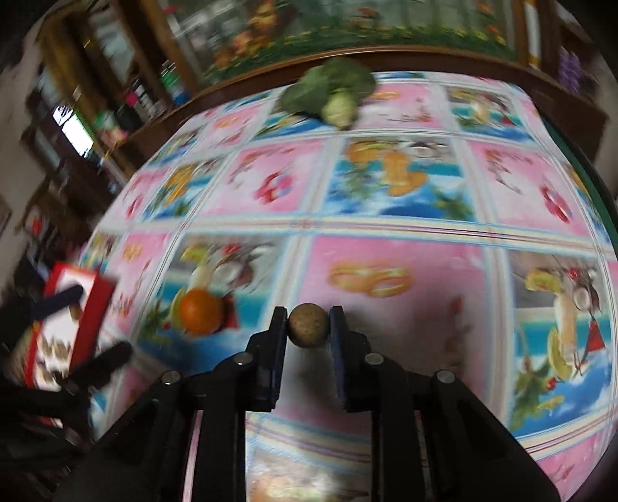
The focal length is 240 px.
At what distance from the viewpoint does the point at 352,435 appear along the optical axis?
0.098m

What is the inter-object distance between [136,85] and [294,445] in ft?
6.678

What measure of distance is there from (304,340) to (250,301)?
0.063 meters

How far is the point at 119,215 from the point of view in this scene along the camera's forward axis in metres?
0.332

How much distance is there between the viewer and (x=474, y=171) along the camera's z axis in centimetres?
17.2

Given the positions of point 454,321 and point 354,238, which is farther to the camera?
point 354,238

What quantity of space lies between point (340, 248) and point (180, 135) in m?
0.518

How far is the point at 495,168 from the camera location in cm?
16.7

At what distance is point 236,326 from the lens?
0.154 meters

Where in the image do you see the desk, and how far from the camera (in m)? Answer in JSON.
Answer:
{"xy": [406, 239], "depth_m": 0.154}

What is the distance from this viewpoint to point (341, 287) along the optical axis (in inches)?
5.86

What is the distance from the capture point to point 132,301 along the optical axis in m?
0.201

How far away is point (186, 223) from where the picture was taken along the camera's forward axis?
0.241 metres

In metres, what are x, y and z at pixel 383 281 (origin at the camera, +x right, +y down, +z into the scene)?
(0.048, 0.017, 0.143)

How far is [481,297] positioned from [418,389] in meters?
0.089

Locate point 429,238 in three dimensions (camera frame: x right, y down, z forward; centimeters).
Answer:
(8.5, -1.1, 15.0)

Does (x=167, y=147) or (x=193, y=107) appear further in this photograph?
(x=193, y=107)

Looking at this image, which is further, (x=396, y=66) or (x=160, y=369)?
(x=396, y=66)

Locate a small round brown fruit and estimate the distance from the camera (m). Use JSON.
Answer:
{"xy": [308, 324], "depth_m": 0.112}
